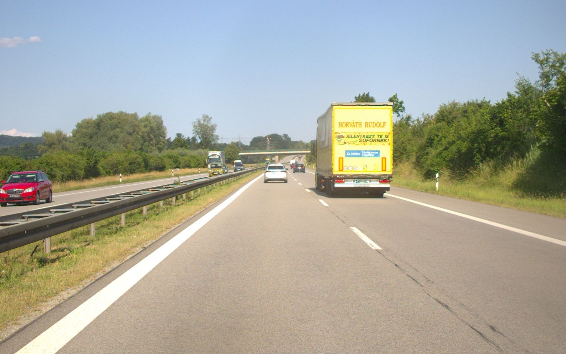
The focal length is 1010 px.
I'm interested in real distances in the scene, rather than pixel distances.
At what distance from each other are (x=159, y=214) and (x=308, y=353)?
63.1 feet

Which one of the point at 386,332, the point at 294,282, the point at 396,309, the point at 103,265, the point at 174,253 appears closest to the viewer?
the point at 386,332

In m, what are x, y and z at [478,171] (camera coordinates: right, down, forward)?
(11.97, -0.13, 61.14)

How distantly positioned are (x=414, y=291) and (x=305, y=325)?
2.67 m

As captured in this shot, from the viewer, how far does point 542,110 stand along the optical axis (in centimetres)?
4987

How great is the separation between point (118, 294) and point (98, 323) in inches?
79.5

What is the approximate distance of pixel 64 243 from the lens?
17.6 metres

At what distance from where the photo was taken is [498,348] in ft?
27.1

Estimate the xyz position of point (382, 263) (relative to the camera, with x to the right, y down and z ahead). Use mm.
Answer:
(1501, 1326, 14925)

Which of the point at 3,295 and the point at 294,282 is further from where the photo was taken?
the point at 294,282

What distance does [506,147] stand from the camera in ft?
187

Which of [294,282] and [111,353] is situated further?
[294,282]

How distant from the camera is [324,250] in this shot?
1709cm

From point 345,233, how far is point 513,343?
1248 centimetres

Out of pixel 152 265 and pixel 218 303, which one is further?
pixel 152 265

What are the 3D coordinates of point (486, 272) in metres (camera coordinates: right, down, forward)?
(2.82, 1.36, 13.91)

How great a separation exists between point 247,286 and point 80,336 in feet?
12.4

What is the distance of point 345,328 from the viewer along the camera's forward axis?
9.19m

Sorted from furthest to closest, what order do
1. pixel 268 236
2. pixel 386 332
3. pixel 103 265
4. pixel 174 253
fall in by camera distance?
pixel 268 236 → pixel 174 253 → pixel 103 265 → pixel 386 332

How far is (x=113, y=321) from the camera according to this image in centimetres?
955

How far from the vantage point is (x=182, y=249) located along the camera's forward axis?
17.2 meters

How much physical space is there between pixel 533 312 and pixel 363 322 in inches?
73.3

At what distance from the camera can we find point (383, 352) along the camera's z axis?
26.3 ft
